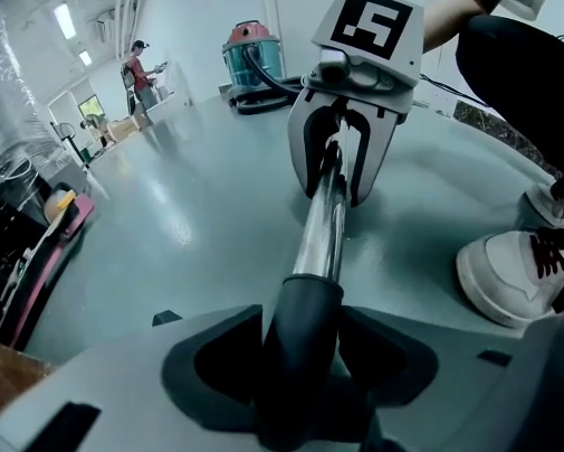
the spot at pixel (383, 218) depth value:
8.1 inches
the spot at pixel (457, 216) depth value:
7.1 inches
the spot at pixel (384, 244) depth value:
7.1 inches
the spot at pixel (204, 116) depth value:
32.6 inches
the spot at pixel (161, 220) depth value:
11.1 inches
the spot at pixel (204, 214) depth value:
10.6 inches
